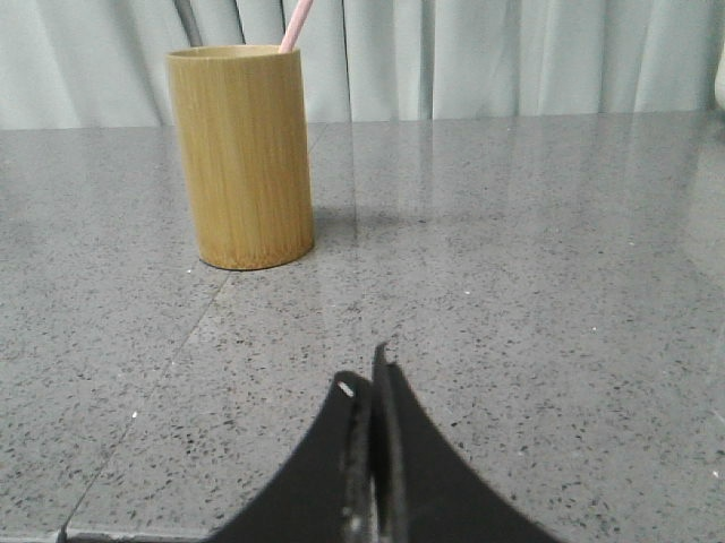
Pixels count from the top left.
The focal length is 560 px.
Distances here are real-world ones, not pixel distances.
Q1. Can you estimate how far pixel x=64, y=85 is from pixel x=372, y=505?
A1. about 0.827 m

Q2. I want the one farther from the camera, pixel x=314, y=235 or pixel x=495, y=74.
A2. pixel x=495, y=74

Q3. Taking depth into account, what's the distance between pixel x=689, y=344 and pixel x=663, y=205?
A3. about 0.195 m

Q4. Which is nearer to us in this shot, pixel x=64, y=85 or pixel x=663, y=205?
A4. pixel x=663, y=205

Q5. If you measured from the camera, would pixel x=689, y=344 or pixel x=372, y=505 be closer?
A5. pixel x=372, y=505

